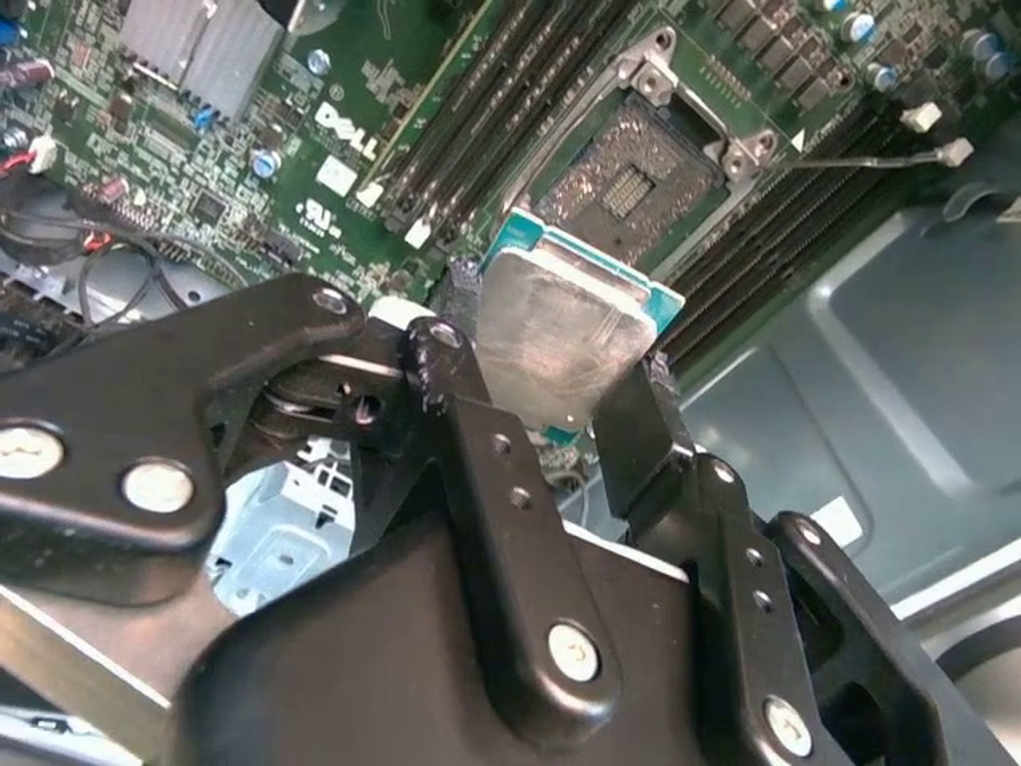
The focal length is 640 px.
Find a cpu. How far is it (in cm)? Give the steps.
Position in the image: (562, 327)
Edge pixels: (480, 292), (624, 371)
Size in pixels = sqrt((624 - 480)^2 + (371 - 292)^2) = 164 px
Real size: about 3.9 cm
Depth = focal length * real size / size in pixels = 640 * 3.9 / 164 = 15.2 cm
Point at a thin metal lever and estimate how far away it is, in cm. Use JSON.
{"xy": [889, 161], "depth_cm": 24.0}
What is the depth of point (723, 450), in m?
0.268
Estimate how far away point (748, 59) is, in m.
0.225
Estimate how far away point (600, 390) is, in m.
0.153
